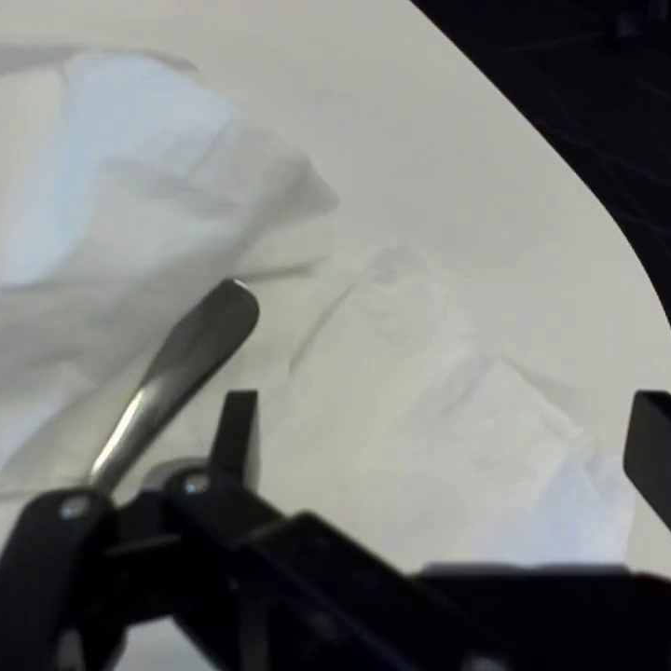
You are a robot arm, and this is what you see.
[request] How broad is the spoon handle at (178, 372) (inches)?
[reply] 0.6 inches
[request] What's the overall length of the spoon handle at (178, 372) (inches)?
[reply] 2.5 inches
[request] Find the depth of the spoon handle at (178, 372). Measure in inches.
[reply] 7.4 inches
